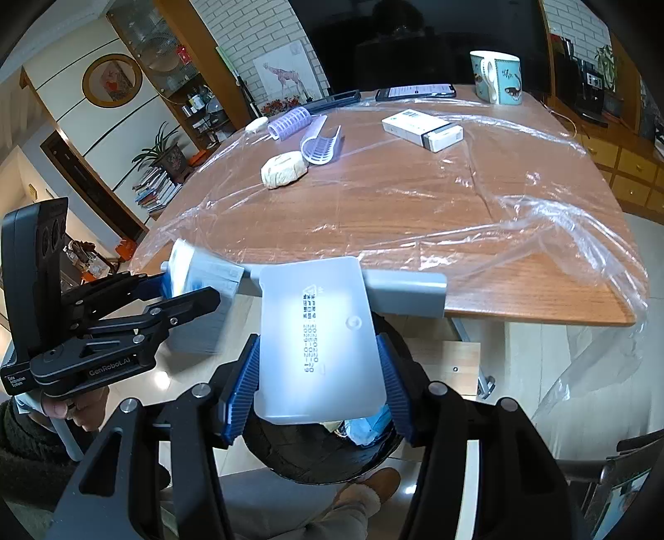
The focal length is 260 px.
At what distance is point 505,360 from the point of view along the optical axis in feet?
2.392

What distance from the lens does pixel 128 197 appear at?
136.9 cm

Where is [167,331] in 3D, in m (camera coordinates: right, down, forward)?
(-0.093, 0.032, 0.135)

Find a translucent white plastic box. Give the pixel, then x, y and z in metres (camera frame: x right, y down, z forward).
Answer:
(320, 341), at (0.000, 0.027, 0.109)

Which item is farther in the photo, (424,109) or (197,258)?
(424,109)

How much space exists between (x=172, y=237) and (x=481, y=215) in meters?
0.385

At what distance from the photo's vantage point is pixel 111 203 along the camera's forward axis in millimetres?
2210

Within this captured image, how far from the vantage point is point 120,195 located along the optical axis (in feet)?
4.296

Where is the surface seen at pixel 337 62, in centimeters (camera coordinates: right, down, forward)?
(9.1, -110.9, 95.5)

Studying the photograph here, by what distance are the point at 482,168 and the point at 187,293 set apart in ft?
0.881

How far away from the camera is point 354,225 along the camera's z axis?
20.7 centimetres

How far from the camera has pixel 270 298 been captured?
12.6cm

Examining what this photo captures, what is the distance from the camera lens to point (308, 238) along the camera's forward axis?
22.0cm

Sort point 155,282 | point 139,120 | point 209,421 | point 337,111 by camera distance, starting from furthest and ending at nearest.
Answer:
point 139,120 → point 337,111 → point 155,282 → point 209,421

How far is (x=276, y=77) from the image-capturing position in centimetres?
137.3

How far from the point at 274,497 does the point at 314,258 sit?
356 mm

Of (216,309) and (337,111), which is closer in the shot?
(216,309)

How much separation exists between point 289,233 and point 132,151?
1.917 m
